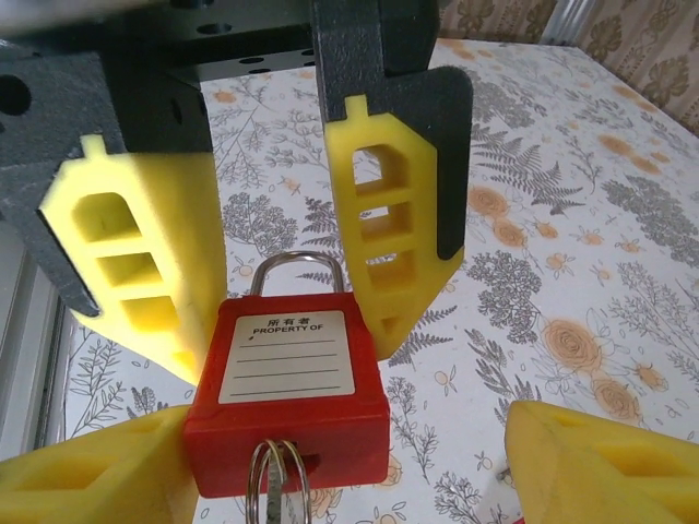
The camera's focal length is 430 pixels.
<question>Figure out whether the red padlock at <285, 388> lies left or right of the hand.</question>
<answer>Left</answer>
